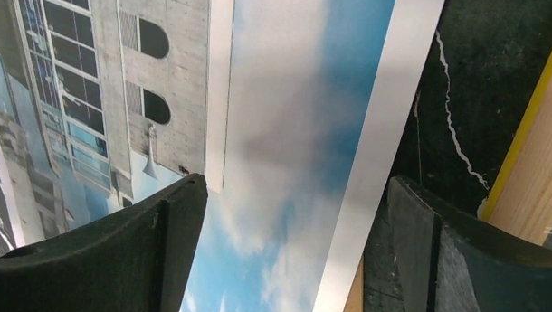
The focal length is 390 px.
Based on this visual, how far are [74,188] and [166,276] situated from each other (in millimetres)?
199

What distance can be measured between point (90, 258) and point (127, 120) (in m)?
0.15

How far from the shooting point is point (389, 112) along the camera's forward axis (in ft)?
0.44

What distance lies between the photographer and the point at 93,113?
231 millimetres

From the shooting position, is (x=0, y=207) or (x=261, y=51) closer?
(x=261, y=51)

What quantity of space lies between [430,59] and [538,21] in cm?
3.2

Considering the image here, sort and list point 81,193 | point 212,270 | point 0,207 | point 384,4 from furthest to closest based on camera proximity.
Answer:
point 0,207 > point 81,193 > point 212,270 > point 384,4

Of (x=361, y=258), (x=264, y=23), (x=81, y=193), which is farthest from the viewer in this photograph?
(x=81, y=193)

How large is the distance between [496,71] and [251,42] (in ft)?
0.29

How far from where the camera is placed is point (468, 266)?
0.238 feet

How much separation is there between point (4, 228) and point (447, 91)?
430 millimetres

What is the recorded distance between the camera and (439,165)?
0.442 ft

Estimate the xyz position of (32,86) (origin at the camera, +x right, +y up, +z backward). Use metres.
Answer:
(-0.149, 0.043, -0.253)

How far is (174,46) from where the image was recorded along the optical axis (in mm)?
175

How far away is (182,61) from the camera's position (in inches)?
6.94

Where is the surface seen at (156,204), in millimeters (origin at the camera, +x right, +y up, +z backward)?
(-33, -13, -113)

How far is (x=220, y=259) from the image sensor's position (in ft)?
0.74

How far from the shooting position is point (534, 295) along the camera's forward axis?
0.166 ft

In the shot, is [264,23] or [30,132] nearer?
[264,23]

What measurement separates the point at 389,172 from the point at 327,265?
61mm

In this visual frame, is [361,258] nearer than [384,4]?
No

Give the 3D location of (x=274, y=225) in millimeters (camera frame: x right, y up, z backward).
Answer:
(0, -33, -190)

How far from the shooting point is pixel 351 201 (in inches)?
6.27
